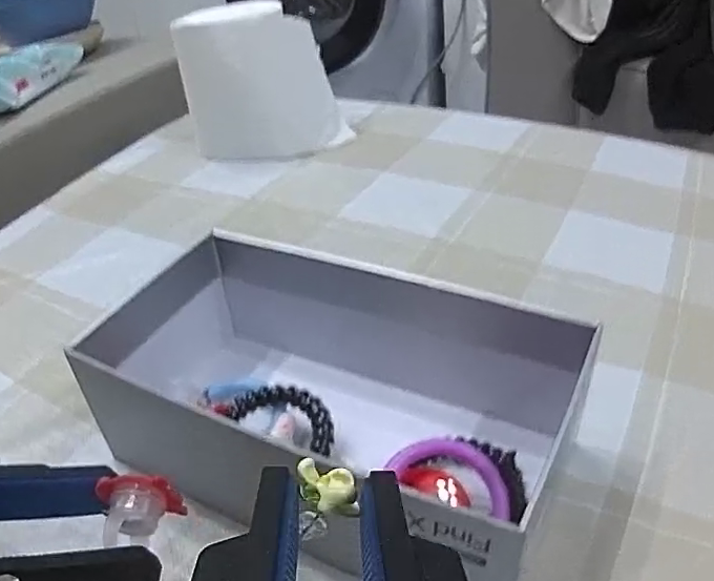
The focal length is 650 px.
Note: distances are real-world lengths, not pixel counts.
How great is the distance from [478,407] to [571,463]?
48mm

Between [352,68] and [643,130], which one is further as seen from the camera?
[352,68]

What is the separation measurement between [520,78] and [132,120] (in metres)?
0.775

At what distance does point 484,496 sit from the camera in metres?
0.224

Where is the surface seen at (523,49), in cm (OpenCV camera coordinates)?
(30.8, -44.3, 110.8)

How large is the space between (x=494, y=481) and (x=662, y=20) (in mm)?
1154

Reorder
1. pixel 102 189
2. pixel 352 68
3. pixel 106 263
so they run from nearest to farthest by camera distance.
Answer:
pixel 106 263 < pixel 102 189 < pixel 352 68

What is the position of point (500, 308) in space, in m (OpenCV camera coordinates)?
(0.054, 0.007, 0.242)

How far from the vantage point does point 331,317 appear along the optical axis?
29.1cm

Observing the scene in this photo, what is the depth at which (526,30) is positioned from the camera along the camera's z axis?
3.550ft

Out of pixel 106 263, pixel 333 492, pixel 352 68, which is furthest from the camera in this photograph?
pixel 352 68

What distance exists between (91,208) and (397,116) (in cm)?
28.6

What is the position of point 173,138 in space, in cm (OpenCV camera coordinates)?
(-17.4, -14.7, 58.9)

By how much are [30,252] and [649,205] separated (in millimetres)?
448

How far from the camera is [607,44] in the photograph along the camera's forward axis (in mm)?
1030

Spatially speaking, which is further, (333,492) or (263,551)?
(333,492)

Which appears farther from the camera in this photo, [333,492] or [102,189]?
[102,189]

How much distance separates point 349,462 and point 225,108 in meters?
0.345

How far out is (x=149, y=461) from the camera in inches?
9.79

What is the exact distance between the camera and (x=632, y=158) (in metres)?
0.492

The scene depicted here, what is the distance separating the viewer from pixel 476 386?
0.269 m

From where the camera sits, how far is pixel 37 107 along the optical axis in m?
0.585

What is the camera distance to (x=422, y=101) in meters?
1.490
